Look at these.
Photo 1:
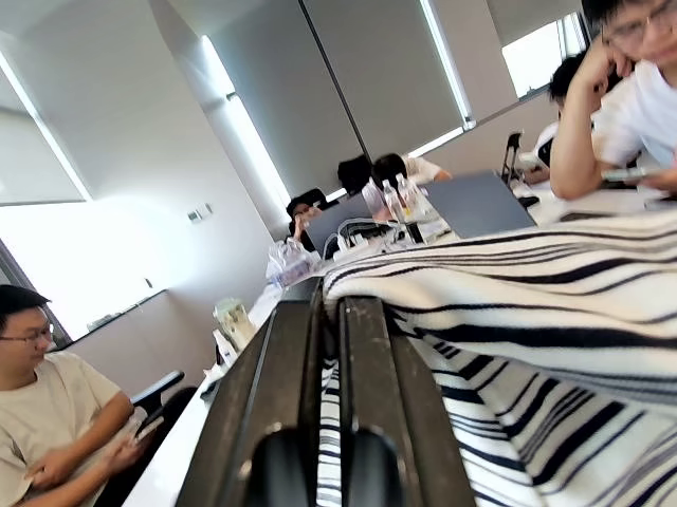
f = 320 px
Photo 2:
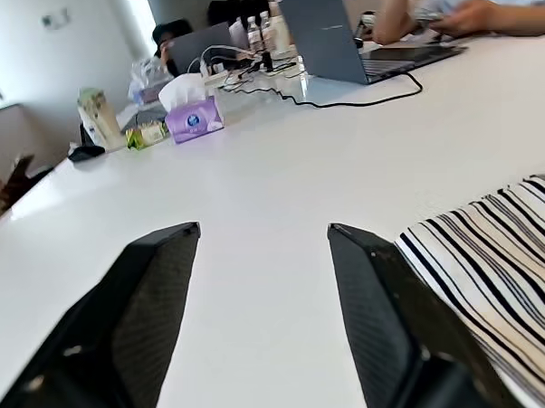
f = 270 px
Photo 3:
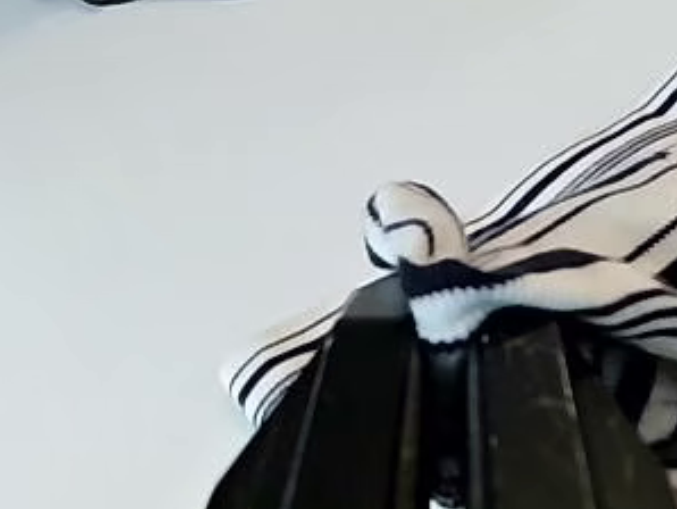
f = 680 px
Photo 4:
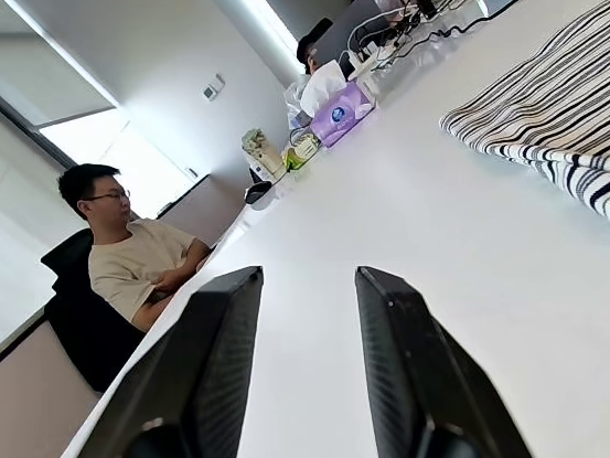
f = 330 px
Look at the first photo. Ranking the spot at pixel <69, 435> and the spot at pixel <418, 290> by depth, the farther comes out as the spot at pixel <69, 435>.
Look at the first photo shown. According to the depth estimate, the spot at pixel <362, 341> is seven centimetres from the camera.
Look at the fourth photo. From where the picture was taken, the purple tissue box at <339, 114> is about sixty-seven centimetres away.
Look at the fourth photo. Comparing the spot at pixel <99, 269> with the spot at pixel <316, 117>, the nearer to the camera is the spot at pixel <316, 117>.
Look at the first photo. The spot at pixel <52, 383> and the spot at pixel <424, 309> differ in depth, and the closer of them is the spot at pixel <424, 309>.
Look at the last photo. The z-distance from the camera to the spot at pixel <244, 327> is eight centimetres.
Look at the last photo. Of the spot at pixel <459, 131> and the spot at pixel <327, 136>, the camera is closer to the spot at pixel <459, 131>.
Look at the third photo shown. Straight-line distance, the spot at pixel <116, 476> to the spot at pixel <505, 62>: eighteen centimetres.
